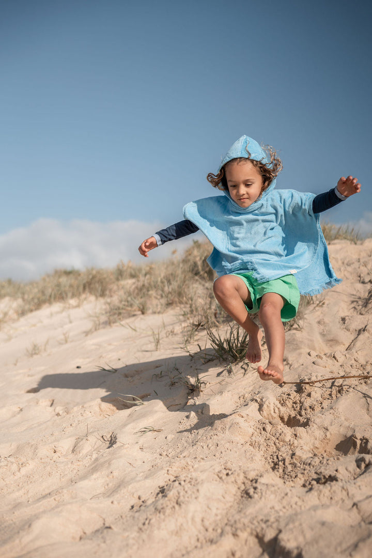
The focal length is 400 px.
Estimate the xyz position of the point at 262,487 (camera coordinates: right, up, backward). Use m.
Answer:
(0.31, -0.83, -1.60)

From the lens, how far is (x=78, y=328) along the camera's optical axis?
543 centimetres

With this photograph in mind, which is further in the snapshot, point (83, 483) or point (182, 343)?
point (182, 343)

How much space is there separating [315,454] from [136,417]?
47.0 inches

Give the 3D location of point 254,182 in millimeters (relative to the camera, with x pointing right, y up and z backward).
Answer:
(457, 638, -2648)

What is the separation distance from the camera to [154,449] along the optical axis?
2154 millimetres

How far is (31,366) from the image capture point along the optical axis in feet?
14.2

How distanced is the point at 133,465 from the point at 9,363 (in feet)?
10.3

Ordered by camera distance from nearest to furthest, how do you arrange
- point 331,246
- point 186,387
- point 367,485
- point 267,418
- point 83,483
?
point 367,485 → point 83,483 → point 267,418 → point 186,387 → point 331,246

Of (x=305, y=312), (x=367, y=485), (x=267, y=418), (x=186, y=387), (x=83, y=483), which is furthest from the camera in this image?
(x=305, y=312)

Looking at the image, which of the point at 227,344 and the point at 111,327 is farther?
the point at 111,327

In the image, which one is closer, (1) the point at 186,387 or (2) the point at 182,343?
(1) the point at 186,387

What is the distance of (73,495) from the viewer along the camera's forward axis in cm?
178

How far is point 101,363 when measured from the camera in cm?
386

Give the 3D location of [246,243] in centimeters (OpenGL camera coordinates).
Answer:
(41, 24, -272)

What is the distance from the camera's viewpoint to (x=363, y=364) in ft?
8.70

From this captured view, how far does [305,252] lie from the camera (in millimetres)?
2850

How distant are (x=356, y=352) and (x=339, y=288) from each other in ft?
3.98

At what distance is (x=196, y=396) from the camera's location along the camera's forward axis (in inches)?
108

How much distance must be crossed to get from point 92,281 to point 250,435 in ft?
16.8

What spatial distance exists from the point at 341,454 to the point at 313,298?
203 centimetres

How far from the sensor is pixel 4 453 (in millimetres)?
2408

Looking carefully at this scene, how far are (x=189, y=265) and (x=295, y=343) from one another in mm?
2924
